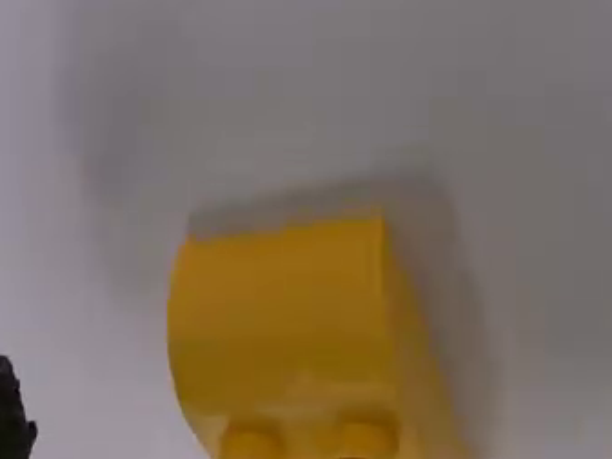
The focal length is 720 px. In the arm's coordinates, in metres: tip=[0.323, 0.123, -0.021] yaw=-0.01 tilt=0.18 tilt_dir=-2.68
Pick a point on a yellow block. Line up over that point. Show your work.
Yellow block: at (311, 389)
Going straight down, the gripper lands at: (348, 394)
Error right in the image ~ -0.004 m
Error up in the image ~ 0.005 m
Image right, in the arm's axes = (cos(yaw), sin(yaw)) = (cos(-0.01), sin(-0.01)) = (1.000, -0.010)
Image up, in the arm's axes = (-sin(yaw), cos(yaw)) = (0.010, 1.000)
Move = error right * image right + error up * image up = -0.004 * (1.000, -0.010) + 0.005 * (0.010, 1.000) = (-0.004, 0.005) m
Goal = tip + move = (0.323, 0.123) + (-0.004, 0.005) = (0.319, 0.128) m
Distance to move = sqrt((-0.004)**2 + 0.005**2) = 0.006 m
Lined up before the move (within 0.02 m)? 0.006 < 0.02, so yes
